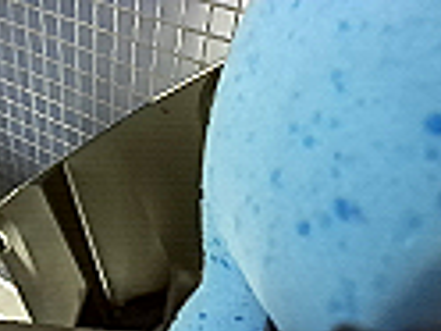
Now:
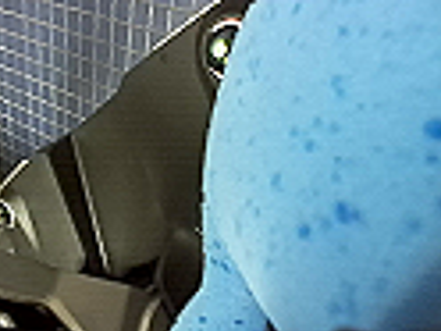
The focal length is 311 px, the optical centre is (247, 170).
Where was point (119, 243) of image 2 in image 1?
[121, 273]
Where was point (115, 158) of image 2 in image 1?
[113, 190]
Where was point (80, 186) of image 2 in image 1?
[76, 217]
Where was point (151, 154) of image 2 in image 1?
[155, 202]
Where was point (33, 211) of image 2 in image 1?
[27, 237]
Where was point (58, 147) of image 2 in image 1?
[51, 176]
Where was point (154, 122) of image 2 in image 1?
[158, 173]
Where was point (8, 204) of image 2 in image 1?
[1, 231]
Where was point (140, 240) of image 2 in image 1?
[142, 270]
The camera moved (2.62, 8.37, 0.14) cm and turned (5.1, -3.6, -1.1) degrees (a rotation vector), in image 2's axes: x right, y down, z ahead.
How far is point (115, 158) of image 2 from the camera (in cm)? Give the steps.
Same point in image 1: (113, 190)
Lens distortion: small
Without the rotation = (113, 190) rotated by (-5.1, 3.6, 1.1) degrees = (134, 215)
Parallax in y = 215 - 158 = 57 px
Pixels from centre = 215 - 170 = 45 px
Depth = (focal length × move down - pixels from centre × move ahead) / parallax = (311 × 8.37 - 45 × 0.14) / 57 = (2603.07 - 6.3) / 57 = 2596.77 / 57 = 45.6 cm
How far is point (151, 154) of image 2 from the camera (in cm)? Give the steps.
Same point in image 1: (155, 202)
Lens distortion: small
Without the rotation = (155, 202) rotated by (-5.1, 3.6, 1.1) degrees = (174, 228)
Parallax in y = 228 - 154 = 74 px
Pixels from centre = 228 - 170 = 58 px
Depth = (focal length × move down - pixels from centre × move ahead) / parallax = (311 × 8.37 - 58 × 0.14) / 74 = (2603.07 - 8.12) / 74 = 2594.95 / 74 = 35.1 cm
